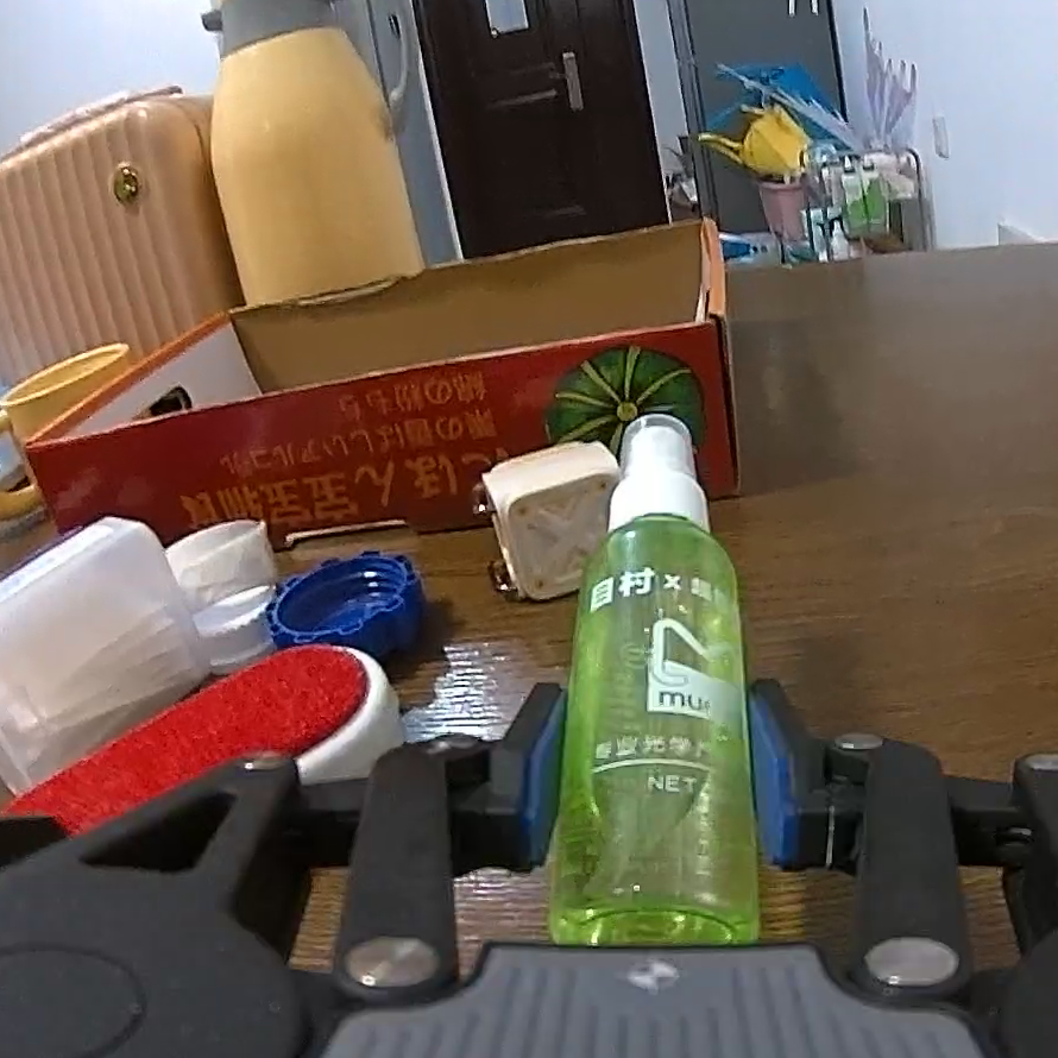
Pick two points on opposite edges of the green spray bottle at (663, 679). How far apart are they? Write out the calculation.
True size ≈ 2.7 cm
Opposite edges: (570, 679), (744, 679)
Apparent size = 744 - 570 = 174 px
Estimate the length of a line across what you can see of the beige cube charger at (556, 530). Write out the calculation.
True size ≈ 4.9 cm
Opposite edges: (541, 450), (568, 593)
Apparent size = sqrt((568 - 541)^2 + (593 - 450)^2) = 146 px
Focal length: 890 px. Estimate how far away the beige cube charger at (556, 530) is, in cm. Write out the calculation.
Depth = focal length * true size / apparent size = 890 * 4.9 / 146 = 29.9 cm
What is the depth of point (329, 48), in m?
0.535
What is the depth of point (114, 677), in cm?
23.4
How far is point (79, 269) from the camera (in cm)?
55.4
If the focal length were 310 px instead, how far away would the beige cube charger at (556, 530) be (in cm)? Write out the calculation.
Depth = focal length * true size / apparent size = 310 * 4.9 / 146 = 10.4 cm
